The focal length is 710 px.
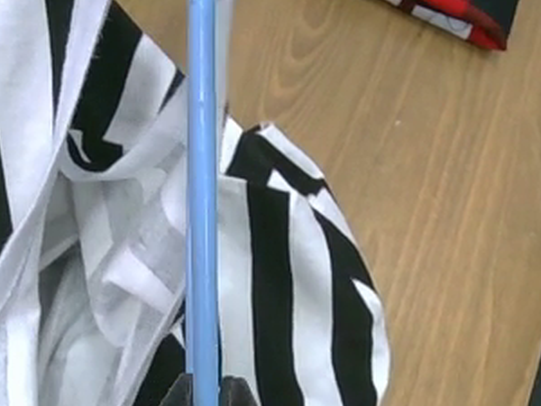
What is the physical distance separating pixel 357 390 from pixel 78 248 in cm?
13.9

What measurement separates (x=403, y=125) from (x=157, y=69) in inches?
6.24

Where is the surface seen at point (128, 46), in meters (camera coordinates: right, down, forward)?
(-0.060, -0.066, 0.310)

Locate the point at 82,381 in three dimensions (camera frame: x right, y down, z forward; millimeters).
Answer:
(-78, 73, 282)

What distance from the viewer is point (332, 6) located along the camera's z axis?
0.429m

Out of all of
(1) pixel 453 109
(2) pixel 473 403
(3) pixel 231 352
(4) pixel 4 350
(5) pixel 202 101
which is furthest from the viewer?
(1) pixel 453 109

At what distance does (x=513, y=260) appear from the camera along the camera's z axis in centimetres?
40.3

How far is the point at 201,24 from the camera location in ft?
0.357

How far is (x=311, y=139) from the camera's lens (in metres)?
0.393

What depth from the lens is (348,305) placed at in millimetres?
318

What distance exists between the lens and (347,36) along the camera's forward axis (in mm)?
424

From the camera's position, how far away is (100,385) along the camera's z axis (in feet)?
0.925

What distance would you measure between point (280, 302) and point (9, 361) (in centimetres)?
11.8

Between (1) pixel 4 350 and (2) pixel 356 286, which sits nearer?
(1) pixel 4 350

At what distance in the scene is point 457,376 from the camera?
0.368m

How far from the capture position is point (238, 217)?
1.037ft

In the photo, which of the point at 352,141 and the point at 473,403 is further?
the point at 352,141

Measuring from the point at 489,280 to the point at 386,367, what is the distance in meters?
0.102

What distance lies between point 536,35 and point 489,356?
0.700ft

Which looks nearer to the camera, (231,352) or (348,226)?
(231,352)

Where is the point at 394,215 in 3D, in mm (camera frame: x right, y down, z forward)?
(67, 8, 391)

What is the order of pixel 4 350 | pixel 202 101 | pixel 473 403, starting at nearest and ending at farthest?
pixel 202 101, pixel 4 350, pixel 473 403

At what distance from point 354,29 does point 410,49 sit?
0.036 metres
